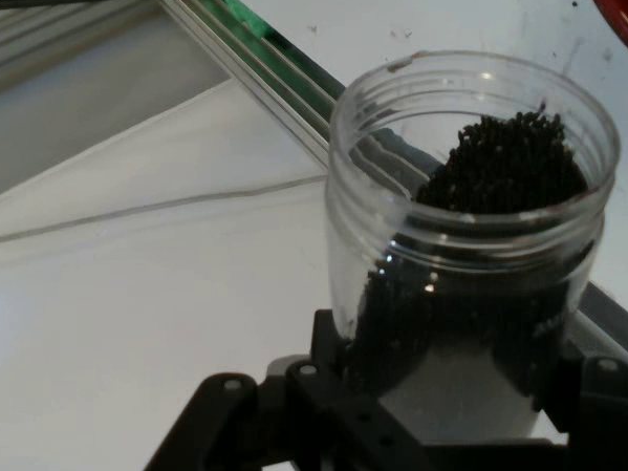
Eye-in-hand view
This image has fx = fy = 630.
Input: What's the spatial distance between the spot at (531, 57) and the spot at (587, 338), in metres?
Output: My estimate is 0.277 metres.
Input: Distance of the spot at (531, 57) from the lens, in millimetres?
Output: The camera is 360 millimetres from the spot at (531, 57).
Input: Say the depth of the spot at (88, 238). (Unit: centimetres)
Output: 80.7 centimetres, roughly.
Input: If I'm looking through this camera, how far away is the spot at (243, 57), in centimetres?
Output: Looks like 88.7 centimetres.
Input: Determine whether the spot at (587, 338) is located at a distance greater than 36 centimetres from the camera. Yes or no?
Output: yes
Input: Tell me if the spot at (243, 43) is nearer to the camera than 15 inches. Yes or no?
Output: no
